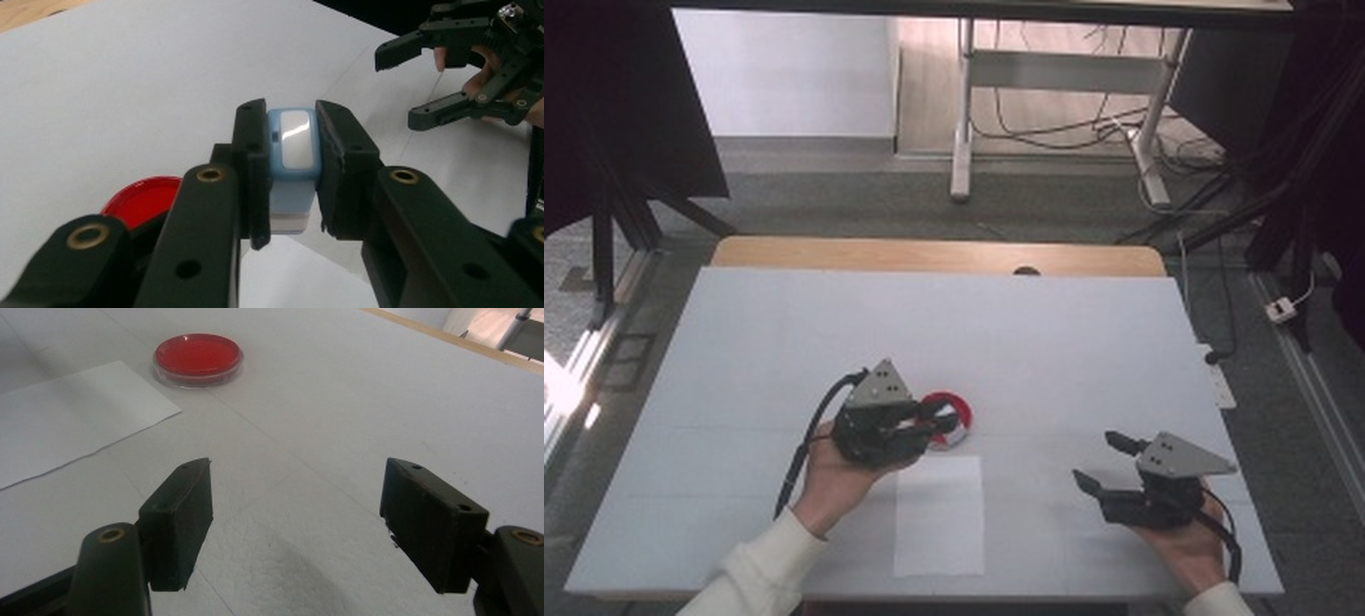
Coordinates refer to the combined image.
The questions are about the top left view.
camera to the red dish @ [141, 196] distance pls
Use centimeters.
21.1

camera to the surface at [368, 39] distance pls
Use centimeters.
42.2

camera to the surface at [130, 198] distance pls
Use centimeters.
20.9

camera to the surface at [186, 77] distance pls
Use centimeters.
31.7

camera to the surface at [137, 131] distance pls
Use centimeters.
26.4

